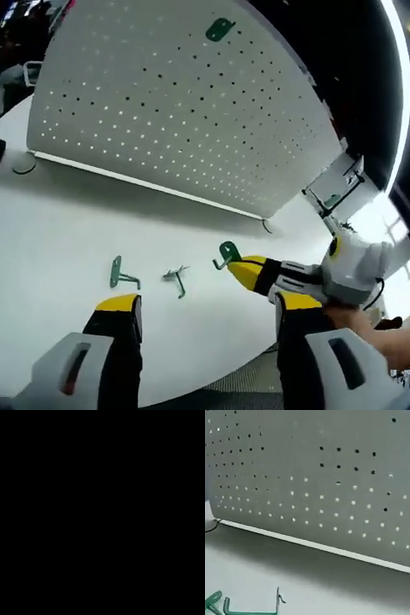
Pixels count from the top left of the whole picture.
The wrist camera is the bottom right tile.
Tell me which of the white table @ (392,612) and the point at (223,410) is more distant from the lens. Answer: The point at (223,410)
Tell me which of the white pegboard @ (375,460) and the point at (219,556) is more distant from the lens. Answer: The point at (219,556)
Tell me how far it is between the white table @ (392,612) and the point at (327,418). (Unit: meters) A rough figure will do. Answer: About 0.28 m
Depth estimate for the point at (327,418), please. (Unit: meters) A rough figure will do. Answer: About 0.23 m
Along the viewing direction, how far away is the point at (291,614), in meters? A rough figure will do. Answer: About 0.20 m
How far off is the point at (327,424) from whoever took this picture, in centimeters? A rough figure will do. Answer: About 23 cm
